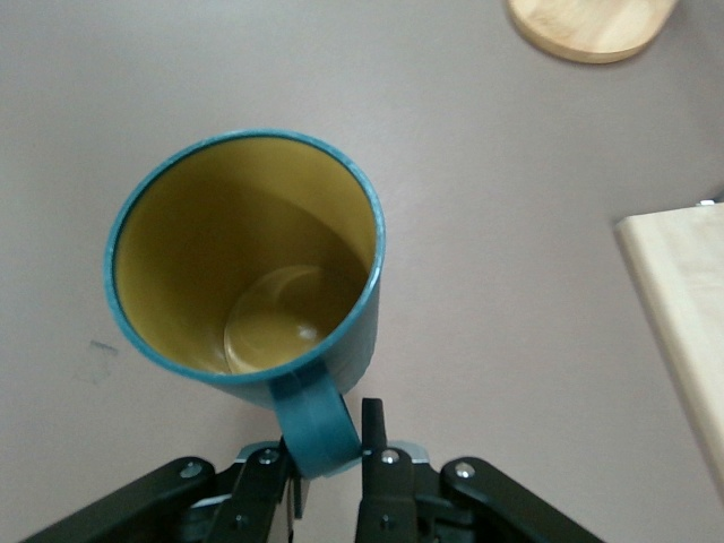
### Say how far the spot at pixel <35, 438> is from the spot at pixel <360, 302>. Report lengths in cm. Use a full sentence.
The spot at pixel <360, 302> lies at a distance from the spot at pixel <35, 438> of about 25.8 cm.

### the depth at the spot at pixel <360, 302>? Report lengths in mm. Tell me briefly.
The depth of the spot at pixel <360, 302> is 115 mm.

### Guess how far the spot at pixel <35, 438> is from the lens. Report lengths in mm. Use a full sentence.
The estimated depth of the spot at pixel <35, 438> from the camera is 258 mm.

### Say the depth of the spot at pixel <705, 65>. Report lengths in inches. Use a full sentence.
The spot at pixel <705, 65> has a depth from the camera of 14.8 in.

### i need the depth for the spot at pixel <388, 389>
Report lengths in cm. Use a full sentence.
Looking through the camera, the spot at pixel <388, 389> is about 27.3 cm away.

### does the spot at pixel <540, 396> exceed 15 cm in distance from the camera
yes

